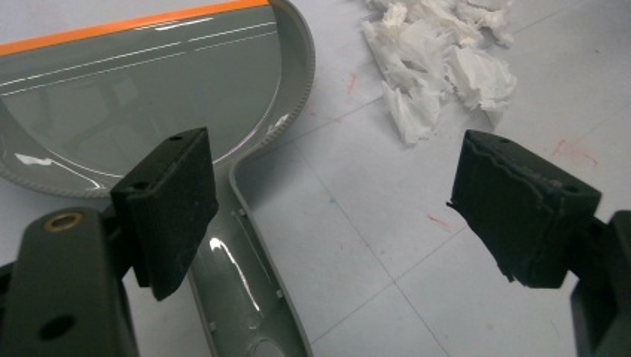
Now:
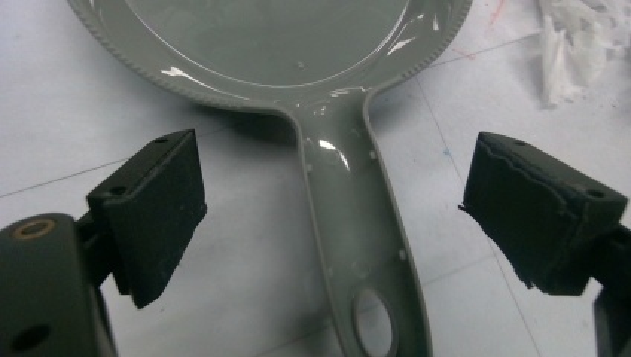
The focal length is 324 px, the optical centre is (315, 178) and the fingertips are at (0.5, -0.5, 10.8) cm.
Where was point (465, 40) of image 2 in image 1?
[330, 109]
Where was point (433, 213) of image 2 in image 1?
[330, 256]
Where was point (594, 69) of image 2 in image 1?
[432, 111]
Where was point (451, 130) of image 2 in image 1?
[333, 181]
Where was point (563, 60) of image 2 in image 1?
[407, 109]
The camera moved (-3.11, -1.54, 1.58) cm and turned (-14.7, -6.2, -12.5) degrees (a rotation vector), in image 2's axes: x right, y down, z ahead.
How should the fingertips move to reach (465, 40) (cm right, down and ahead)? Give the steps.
In image 1: (330, 109)
Lens distortion: small
Without the rotation = (330, 109) rotated by (14.7, 6.2, 12.5) degrees = (394, 24)
Disparity in x = 394 − 465 = -71 px
Pixels from centre = 394 − 315 = 79 px
Depth = (focal length × move right − pixels from centre × move ahead) / disparity = (324 × (-3.11) − 79 × 1.58) / (-71) = (-1007.64 − 124.82) / (-71) = -1132.46 / (-71) = 16.0 cm
Right of the camera = (x − centre x) × depth / focal length = (465 − 315) × 16.0 / 324 = 7.4 cm
Down from the camera = (y − centre y) × depth / focal length = (40 − 178) × 16.0 / 324 = -6.8 cm
Offset = (right, down, depth) − fingertips = (7.4, -6.8, 16.0) − (0.5, -0.5, 10.8) = (6.9, -6.3, 5.2) cm
Is that point where the fingertips would close? no
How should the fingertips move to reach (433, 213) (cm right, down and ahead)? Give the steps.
In image 1: (330, 256)
Lens distortion: small
Without the rotation = (330, 256) rotated by (14.7, 6.2, 12.5) degrees = (356, 177)
Disparity in x = 356 − 433 = -77 px
Pixels from centre = 356 − 315 = 41 px
Depth = (focal length × move right − pixels from centre × move ahead) / disparity = (324 × (-3.11) − 41 × 1.58) / (-77) = (-1007.64 − 64.78) / (-77) = -1072.42 / (-77) = 13.9 cm
Right of the camera = (x − centre x) × depth / focal length = (433 − 315) × 13.9 / 324 = 5.1 cm
Down from the camera = (y − centre y) × depth / focal length = (213 − 178) × 13.9 / 324 = 1.5 cm
Offset = (right, down, depth) − fingertips = (5.1, 1.5, 13.9) − (0.5, -0.5, 10.8) = (4.6, 2.0, 3.1) cm
Is that point where the fingertips would close? no
